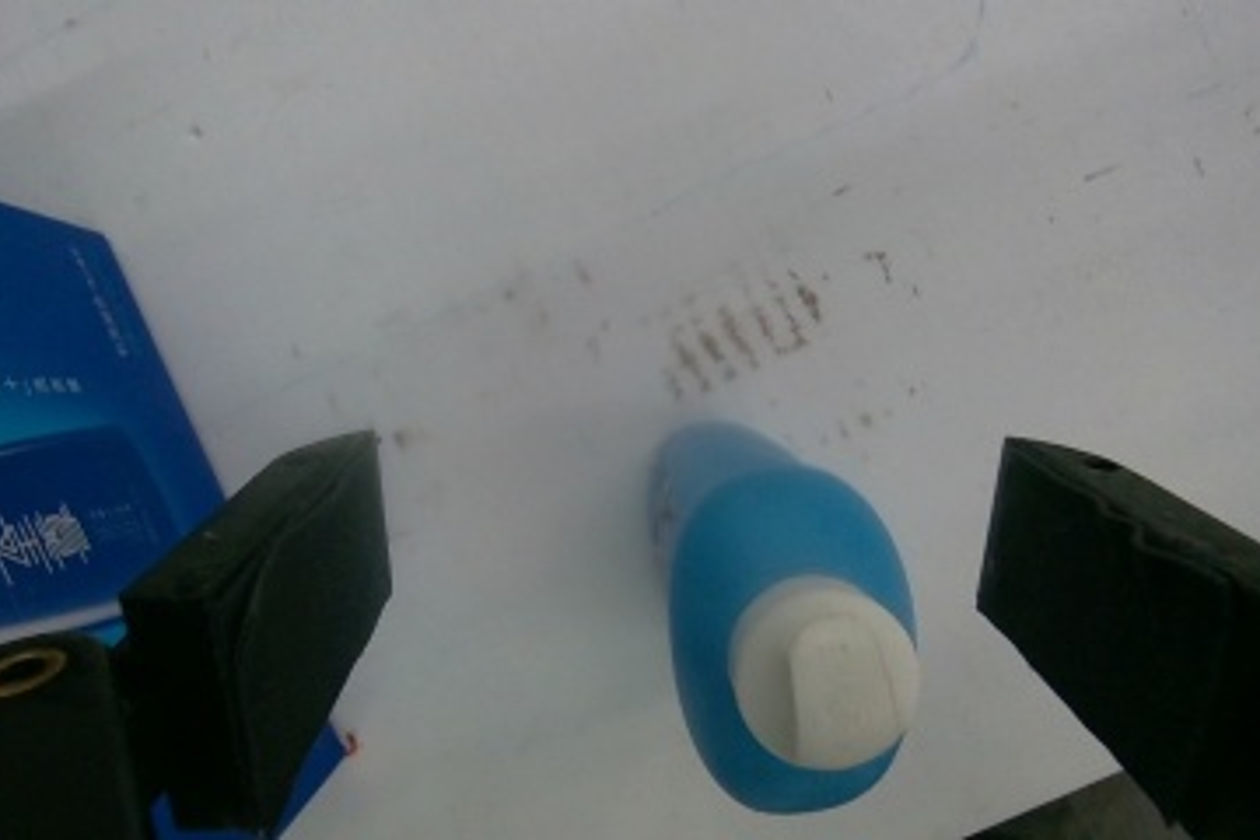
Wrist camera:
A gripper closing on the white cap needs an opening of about 3 centimetres.
